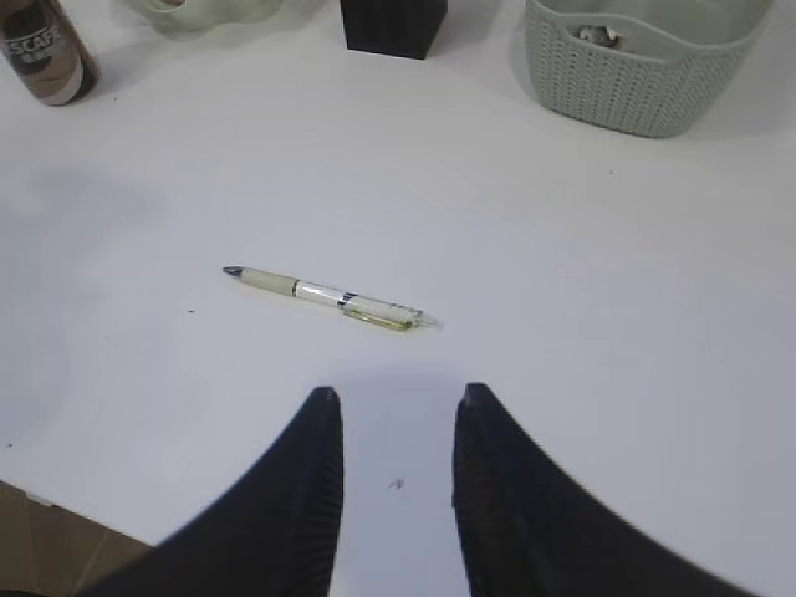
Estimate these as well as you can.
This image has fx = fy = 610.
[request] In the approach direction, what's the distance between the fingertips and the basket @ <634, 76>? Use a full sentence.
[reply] Only counting the approach direction, the basket @ <634, 76> is forward of the fingertip plane by 31.0 centimetres.
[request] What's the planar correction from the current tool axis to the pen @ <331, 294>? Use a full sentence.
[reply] To center the pen @ <331, 294> on the tool axis, the gripper moves 3.6 centimetres to the left and 10.0 centimetres down.
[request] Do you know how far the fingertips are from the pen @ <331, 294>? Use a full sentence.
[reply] The straight-line distance between the gripper tips and the pen @ <331, 294> is 27.2 centimetres.
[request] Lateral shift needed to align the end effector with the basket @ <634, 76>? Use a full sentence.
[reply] The side-to-side move that centers the gripper on the basket @ <634, 76> is 16.1 centimetres to the right.
